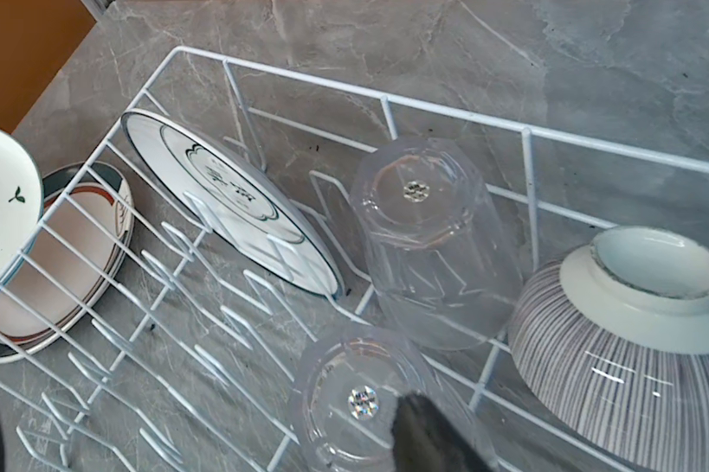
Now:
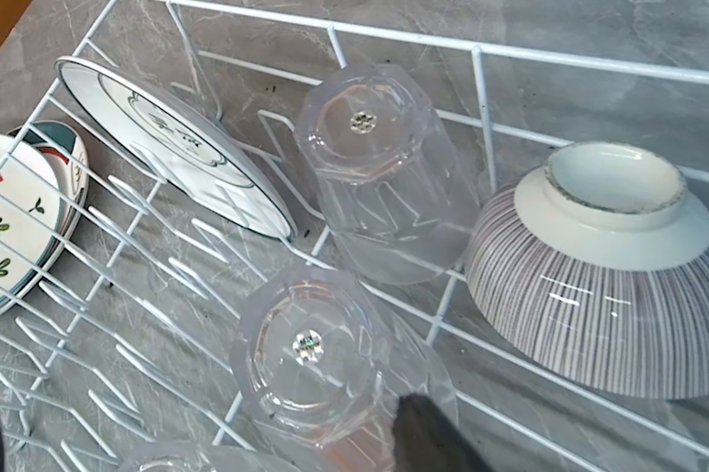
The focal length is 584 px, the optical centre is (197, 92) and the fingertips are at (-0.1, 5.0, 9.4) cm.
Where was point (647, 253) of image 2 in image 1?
[690, 338]
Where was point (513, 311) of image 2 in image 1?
[558, 384]
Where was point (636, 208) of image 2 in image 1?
[680, 294]
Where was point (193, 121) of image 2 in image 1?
[253, 176]
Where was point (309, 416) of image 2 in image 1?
[364, 468]
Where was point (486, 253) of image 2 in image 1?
[531, 326]
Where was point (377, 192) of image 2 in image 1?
[427, 258]
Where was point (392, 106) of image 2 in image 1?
[443, 178]
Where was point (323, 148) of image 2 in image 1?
[377, 212]
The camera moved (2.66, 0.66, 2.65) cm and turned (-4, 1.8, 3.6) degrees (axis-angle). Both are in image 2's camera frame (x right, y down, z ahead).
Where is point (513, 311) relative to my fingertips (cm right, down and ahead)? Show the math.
Match in image 1: (558, 384)
Lens distortion: small
Corrected for the turn = (558, 384) rotated by (4, -1.8, -3.6) degrees = (538, 309)
Parallax in x = 538 - 513 = 25 px
Pixels from centre = 538 - 197 = 341 px
Depth = (focal length · move right - pixels from centre · move ahead) / parallax = (584 · 2.66 - 341 · 2.65) / 25 = (1553.44 - 903.65) / 25 = 649.79 / 25 = 26.0 cm
Right of the camera ≈ 14.1 cm
Down from the camera ≈ 9.2 cm
From the fingertips = (right, down, depth) - fingertips = (14.1, 9.2, 26.0) - (-0.1, 5.0, 9.4) = (14.2, 4.2, 16.6) cm
Between the fingers? no
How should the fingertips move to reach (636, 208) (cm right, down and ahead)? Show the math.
Match in image 1: (680, 294)
Lens distortion: small
Corrected for the turn = (680, 294) rotated by (4, -1.8, -3.6) degrees = (651, 216)
Parallax in x = 651 - 636 = 15 px
Pixels from centre = 651 - 197 = 454 px
Depth = (focal length · move right - pixels from centre · move ahead) / parallax = (584 · 2.66 - 454 · 2.65) / 15 = (1553.44 - 1203.1) / 15 = 350.34 / 15 = 23.4 cm
Right of the camera ≈ 17.7 cm
Down from the camera ≈ 4.4 cm
From the fingertips = (right, down, depth) - fingertips = (17.7, 4.4, 23.4) - (-0.1, 5.0, 9.4) = (17.8, -0.6, 14.0) cm
Between the fingers? no
